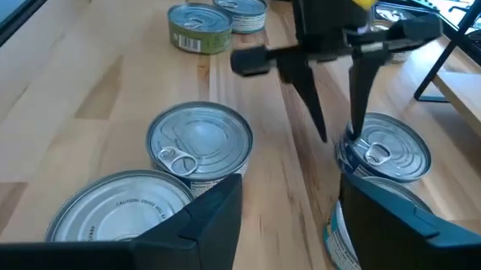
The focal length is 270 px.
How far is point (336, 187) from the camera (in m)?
0.257
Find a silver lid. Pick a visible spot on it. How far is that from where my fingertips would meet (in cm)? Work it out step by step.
Where the fingertips would meet: at (295, 184), depth ≈ 10.9 cm
Silver lid: at (200, 18), depth ≈ 36.7 cm
Ahead = object depth - fingertip depth = 36.7 - 10.9 = 25.8 cm
Right of the fingertips ≈ -10.2 cm
Down from the fingertips ≈ -18.0 cm
Straight-line distance = √(ahead² + right² + down²) = √(25.8² + (-10.2)² + (-18.0)²) = 33.1 cm
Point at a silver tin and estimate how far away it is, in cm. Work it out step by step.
Position in the image: (387, 154)
Edges: (340, 140), (429, 153)
Apparent span = √((429 - 340)² + (153 - 140)²) = 90 px
Real span ≈ 8.7 cm
Depth = focal length × real span / apparent span = 270 × 8.7 / 90 = 26.1 cm
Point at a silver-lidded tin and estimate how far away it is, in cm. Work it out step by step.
Position in the image: (199, 144)
Edges: (154, 166), (246, 122)
Apparent span = √((246 - 154)² + (166 - 122)²) = 102 px
Real span ≈ 8.5 cm
Depth = focal length × real span / apparent span = 270 × 8.5 / 102 = 22.5 cm
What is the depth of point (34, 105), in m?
0.255
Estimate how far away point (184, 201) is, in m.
0.187
